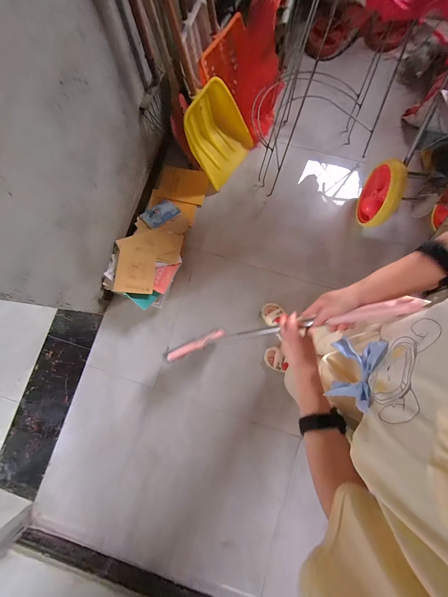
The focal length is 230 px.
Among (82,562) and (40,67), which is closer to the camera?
(40,67)

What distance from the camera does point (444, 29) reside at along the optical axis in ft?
2.466

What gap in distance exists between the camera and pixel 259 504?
1.069 meters

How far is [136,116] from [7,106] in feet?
1.899

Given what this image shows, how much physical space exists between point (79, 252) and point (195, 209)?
649 mm

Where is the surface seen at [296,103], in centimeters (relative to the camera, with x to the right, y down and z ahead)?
(40.7, -109.0, 125.8)

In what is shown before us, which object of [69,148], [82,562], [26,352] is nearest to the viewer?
[69,148]

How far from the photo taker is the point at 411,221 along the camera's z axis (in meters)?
1.173

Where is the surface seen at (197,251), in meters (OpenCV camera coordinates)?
(-0.144, -0.259, 1.229)

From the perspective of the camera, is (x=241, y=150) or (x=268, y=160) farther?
(x=241, y=150)

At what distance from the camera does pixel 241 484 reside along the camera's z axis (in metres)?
1.077

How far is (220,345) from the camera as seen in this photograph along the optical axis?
1.181m

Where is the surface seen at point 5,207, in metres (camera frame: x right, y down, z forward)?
(-0.672, -0.281, 0.692)

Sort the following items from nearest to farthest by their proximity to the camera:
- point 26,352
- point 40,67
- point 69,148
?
point 40,67 → point 69,148 → point 26,352

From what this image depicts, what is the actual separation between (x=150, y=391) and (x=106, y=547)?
689 millimetres

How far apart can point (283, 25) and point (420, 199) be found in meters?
1.057

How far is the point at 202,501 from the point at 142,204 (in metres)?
1.526

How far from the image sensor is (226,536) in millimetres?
1009

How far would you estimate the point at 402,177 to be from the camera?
3.230ft

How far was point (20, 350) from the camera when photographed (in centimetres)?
125.4

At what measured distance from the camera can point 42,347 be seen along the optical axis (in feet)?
3.968

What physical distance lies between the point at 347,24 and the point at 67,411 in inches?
103.03
